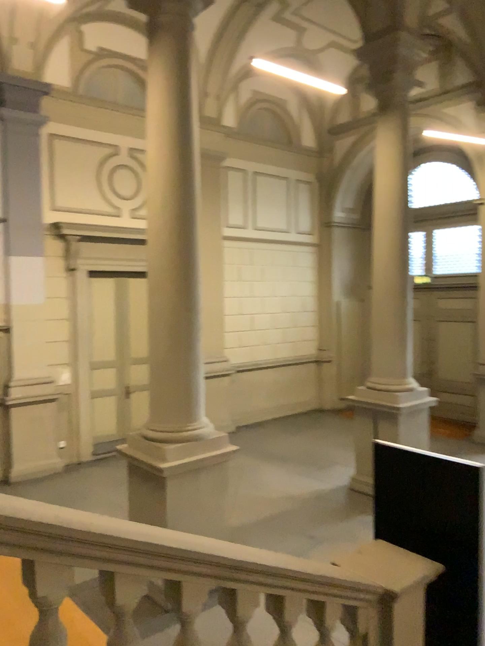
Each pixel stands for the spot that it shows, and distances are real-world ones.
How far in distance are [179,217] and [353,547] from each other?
3.15 m

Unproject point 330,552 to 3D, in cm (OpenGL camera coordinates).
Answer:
(52, -138, -322)

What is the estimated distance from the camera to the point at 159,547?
191 cm

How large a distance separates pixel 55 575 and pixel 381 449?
7.70 feet

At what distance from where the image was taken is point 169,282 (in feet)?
16.3

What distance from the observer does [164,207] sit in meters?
4.99

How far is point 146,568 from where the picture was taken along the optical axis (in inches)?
75.5

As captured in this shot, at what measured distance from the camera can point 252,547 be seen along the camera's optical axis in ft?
7.84

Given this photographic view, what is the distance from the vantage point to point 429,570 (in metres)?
2.99

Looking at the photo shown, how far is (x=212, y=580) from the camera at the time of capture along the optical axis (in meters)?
2.12

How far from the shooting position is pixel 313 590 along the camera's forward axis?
2.45m

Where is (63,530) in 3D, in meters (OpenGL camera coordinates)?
(-0.57, -0.66, -1.70)

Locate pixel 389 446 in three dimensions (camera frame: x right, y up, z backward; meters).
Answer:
(0.94, -0.81, -3.49)

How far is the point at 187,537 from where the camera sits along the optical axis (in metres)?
2.05
